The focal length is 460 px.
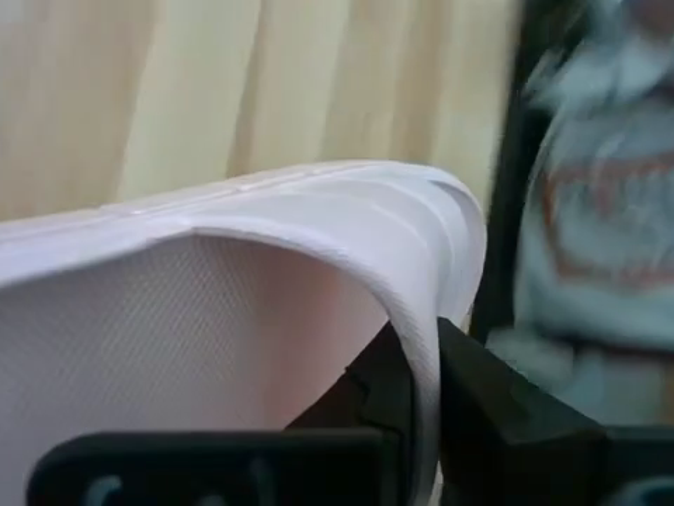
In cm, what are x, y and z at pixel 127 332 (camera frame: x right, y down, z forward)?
(-4.9, 1.9, 11.1)

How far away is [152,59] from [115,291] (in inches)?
5.00

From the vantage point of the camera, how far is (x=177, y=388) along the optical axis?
122 millimetres

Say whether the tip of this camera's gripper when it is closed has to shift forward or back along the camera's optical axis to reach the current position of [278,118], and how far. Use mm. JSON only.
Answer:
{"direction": "forward", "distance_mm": 117}

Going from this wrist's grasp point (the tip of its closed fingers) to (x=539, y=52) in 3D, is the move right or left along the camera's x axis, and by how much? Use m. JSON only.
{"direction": "right", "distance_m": 0.136}

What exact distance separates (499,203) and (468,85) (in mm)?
85

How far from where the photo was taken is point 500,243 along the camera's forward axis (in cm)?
32.5

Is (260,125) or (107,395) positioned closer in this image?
(107,395)

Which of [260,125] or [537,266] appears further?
[537,266]

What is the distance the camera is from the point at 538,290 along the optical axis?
0.36 m

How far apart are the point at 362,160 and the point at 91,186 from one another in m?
0.13

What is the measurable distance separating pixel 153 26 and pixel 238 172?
0.07m

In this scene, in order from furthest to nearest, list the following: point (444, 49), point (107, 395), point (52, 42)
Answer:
point (444, 49) → point (52, 42) → point (107, 395)

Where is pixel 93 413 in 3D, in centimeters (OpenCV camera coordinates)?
(-5.9, 3.9, 11.5)

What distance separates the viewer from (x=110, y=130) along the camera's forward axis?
0.19 metres

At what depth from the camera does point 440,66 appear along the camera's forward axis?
11.09 inches

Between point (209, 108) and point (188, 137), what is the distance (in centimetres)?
1.6

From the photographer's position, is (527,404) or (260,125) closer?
(527,404)

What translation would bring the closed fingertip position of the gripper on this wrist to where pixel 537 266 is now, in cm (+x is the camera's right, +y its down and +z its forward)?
(14.1, -0.9, 24.4)

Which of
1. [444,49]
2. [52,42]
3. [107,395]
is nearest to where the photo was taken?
[107,395]

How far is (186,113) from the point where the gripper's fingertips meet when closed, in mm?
149

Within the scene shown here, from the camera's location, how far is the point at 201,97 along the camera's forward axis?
0.20 metres

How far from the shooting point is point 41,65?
0.572 feet

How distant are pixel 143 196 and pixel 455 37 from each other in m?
0.21

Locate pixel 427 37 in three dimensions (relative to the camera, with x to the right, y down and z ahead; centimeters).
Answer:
(5.6, -13.2, 27.4)

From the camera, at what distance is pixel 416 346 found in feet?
0.25

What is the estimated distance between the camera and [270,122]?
0.733ft
